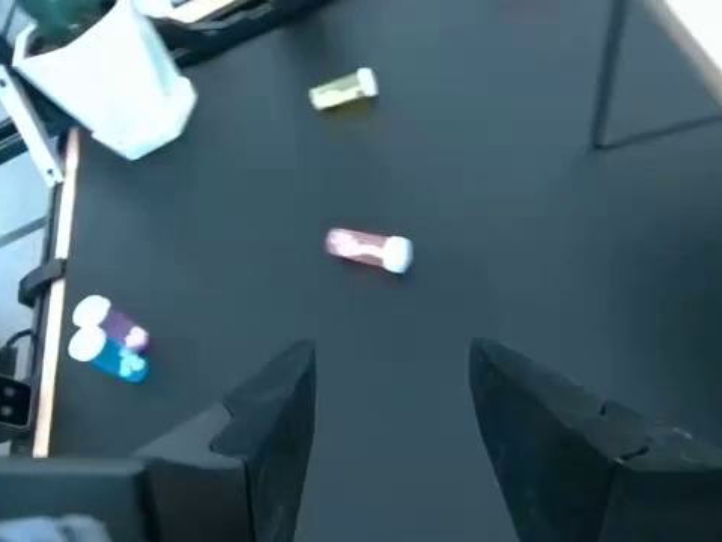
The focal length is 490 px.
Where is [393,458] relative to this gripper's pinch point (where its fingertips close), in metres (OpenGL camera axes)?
(0.013, -0.100, -0.200)

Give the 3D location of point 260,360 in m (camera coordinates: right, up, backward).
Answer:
(-0.078, -0.069, -0.375)

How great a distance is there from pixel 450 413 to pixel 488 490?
0.162 feet

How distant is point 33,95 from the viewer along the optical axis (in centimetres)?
60.6

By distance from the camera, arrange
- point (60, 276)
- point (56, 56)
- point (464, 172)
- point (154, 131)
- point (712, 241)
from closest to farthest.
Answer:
1. point (712, 241)
2. point (464, 172)
3. point (56, 56)
4. point (60, 276)
5. point (154, 131)

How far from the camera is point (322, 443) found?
1.073 ft

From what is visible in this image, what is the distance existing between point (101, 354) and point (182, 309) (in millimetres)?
82

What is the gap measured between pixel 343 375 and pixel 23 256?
7.031 feet

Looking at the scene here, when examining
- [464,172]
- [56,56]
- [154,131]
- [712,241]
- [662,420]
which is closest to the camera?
[662,420]

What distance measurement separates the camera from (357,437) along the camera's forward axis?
0.323 meters

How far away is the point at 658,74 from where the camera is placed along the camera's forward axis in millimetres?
404

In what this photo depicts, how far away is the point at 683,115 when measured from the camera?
377 mm

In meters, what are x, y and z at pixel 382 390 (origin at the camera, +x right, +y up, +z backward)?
(0.015, -0.082, -0.334)

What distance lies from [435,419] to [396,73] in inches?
14.07

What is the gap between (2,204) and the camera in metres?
2.235

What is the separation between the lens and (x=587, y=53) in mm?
440

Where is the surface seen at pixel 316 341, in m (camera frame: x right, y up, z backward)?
(-0.034, -0.053, -0.369)

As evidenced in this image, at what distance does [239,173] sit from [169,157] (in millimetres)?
114

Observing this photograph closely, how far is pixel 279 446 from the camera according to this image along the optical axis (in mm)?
70

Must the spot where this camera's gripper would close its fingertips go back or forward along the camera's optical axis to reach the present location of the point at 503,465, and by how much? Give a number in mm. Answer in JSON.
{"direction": "back", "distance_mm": 20}

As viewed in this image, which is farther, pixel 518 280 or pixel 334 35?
pixel 334 35

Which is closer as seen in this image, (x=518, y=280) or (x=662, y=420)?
(x=662, y=420)

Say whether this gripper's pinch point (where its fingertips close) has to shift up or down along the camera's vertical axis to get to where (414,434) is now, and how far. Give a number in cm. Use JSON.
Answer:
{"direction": "down", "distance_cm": 8.6}

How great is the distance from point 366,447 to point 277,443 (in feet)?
0.869

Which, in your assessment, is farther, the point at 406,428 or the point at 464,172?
the point at 464,172

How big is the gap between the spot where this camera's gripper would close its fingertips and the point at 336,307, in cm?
27.2

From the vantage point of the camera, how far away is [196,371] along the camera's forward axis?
38.7 cm
